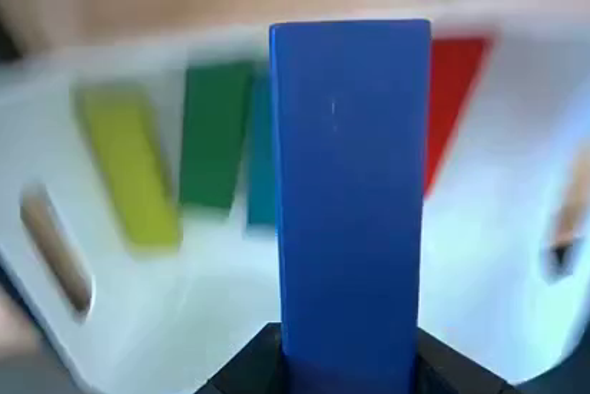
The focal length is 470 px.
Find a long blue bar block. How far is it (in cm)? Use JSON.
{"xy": [350, 215], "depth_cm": 7.9}
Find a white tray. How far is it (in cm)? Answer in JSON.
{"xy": [556, 315], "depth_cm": 18.5}
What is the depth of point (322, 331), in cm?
8.6
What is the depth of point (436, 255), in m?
0.253
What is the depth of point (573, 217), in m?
0.241
